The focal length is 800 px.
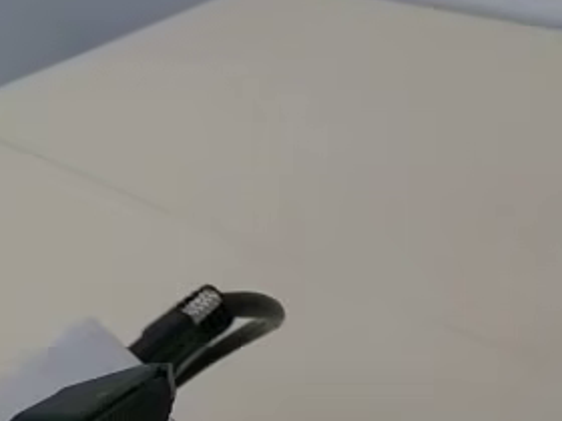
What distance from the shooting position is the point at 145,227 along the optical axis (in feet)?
1.645

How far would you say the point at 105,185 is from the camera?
1.822 feet

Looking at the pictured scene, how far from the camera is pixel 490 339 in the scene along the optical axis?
37.2 cm

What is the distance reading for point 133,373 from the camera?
0.316 ft

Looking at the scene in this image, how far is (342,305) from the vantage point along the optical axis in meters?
0.409

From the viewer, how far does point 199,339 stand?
15.6cm

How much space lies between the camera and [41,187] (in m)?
0.563

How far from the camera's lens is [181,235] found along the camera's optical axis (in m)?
0.487

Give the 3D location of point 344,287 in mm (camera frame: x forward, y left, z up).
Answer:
(422, -34, -42)

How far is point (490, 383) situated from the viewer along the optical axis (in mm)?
346
